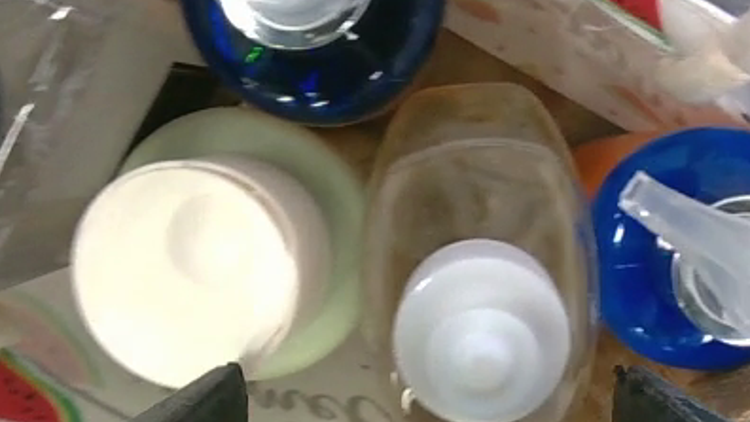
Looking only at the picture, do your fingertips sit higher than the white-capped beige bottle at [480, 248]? no
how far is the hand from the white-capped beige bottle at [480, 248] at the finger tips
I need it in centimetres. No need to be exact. 3 centimetres
